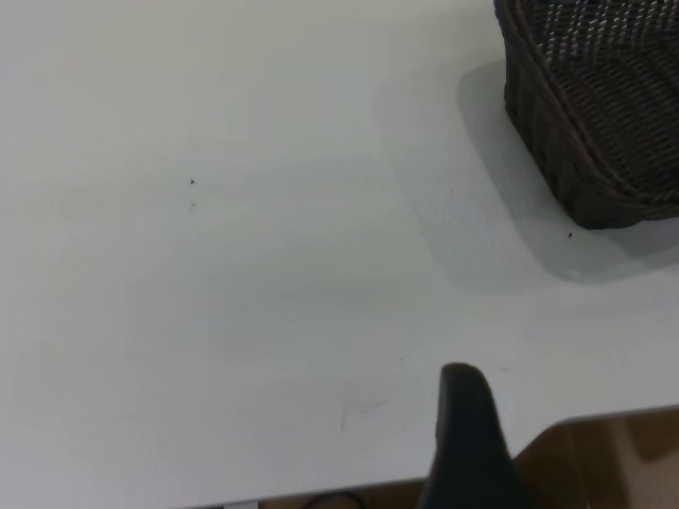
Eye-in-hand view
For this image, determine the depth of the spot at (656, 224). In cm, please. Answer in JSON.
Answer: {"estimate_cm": 47.0}
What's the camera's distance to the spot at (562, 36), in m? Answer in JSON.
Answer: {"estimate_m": 0.486}
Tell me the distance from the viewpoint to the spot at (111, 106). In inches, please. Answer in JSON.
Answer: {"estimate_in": 20.5}
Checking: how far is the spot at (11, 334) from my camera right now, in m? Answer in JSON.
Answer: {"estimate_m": 0.443}
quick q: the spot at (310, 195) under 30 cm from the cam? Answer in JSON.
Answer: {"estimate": false}
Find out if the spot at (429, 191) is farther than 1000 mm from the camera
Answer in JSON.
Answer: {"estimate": false}
